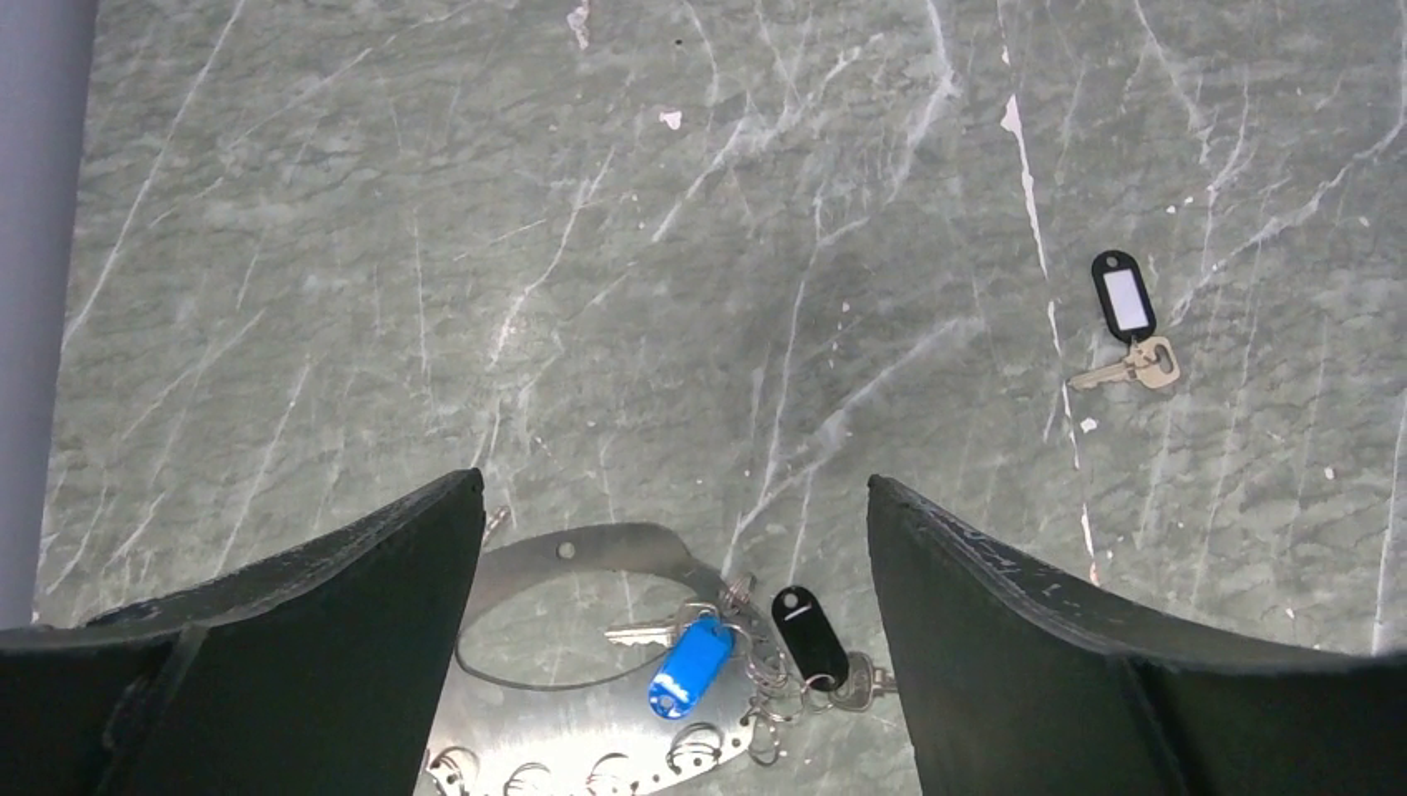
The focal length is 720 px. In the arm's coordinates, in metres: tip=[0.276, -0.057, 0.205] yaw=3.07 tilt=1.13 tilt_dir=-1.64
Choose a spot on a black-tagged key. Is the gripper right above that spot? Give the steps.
Black-tagged key: pixel (803, 626)
Spot straight below the gripper: (694, 537)
Error right in the picture ≈ 0.050 m
Error up in the picture ≈ -0.040 m
Picture right, in the arm's axes = (cos(yaw), sin(yaw)) = (cos(3.07), sin(3.07)) = (-0.997, 0.072)
Picture up, in the arm's axes = (-sin(yaw), cos(yaw)) = (-0.072, -0.997)
Move = error right × picture right + error up × picture up = 0.050 × (-0.997, 0.072) + (-0.040) × (-0.072, -0.997) = (-0.047, 0.043) m
Goal = tip + move = (0.276, -0.057) + (-0.047, 0.043) = (0.229, -0.014) m
Length of the move = √((-0.047)² + 0.043²) = 0.064 m
Lined up (within 0.02 m)? 0.064 ≥ 0.02, so no
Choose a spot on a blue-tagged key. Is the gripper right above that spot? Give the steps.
Blue-tagged key: pixel (691, 667)
Spot straight below the gripper: (694, 537)
Error right in the picture ≈ -0.001 m
Error up in the picture ≈ -0.057 m
Picture right, in the arm's axes = (cos(yaw), sin(yaw)) = (cos(3.07), sin(3.07)) = (-0.997, 0.072)
Picture up, in the arm's axes = (-sin(yaw), cos(yaw)) = (-0.072, -0.997)
Move = error right × picture right + error up × picture up = -0.001 × (-0.997, 0.072) + (-0.057) × (-0.072, -0.997) = (0.005, 0.057) m
Goal = tip + move = (0.276, -0.057) + (0.005, 0.057) = (0.281, 0.000) m
Length of the move = √(0.005² + 0.057²) = 0.057 m
Lined up (within 0.02 m)? 0.057 ≥ 0.02, so no
